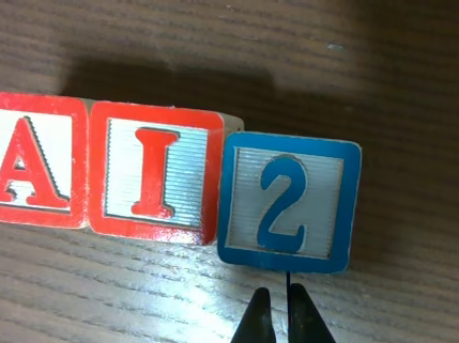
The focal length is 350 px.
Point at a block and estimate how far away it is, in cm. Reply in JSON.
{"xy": [24, 129], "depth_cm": 7.7}
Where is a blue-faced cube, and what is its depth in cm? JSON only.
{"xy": [290, 174], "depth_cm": 7.6}
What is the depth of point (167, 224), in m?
0.079
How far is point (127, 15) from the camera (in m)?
0.101
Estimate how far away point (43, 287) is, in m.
0.117
